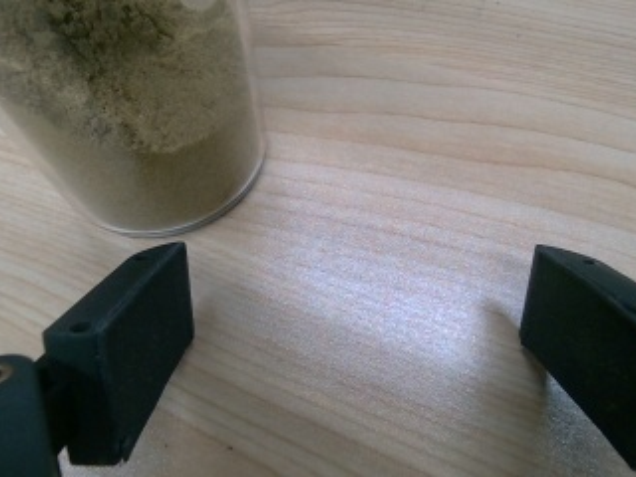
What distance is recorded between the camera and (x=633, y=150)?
0.180m

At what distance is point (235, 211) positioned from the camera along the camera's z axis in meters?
0.163

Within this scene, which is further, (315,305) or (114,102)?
(315,305)

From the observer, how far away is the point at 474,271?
0.494 feet

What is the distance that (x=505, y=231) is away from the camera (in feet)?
0.521

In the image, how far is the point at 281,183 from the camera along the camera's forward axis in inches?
6.66

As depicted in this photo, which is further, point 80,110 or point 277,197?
point 277,197

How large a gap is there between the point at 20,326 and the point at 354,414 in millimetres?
111

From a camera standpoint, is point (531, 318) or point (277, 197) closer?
point (531, 318)

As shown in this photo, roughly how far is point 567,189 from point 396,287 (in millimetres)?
83

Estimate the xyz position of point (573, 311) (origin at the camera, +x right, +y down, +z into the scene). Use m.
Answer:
(0.051, 0.015, 0.086)

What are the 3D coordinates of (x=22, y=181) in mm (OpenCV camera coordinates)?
(-116, -22, 169)

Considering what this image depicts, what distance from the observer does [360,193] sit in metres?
0.167

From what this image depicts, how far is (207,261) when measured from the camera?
152 mm

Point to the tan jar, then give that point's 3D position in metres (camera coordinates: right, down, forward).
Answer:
[128,110], at (-0.049, -0.033, 0.110)

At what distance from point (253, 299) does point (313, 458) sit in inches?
2.04

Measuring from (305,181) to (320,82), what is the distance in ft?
0.191

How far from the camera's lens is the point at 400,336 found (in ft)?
0.453
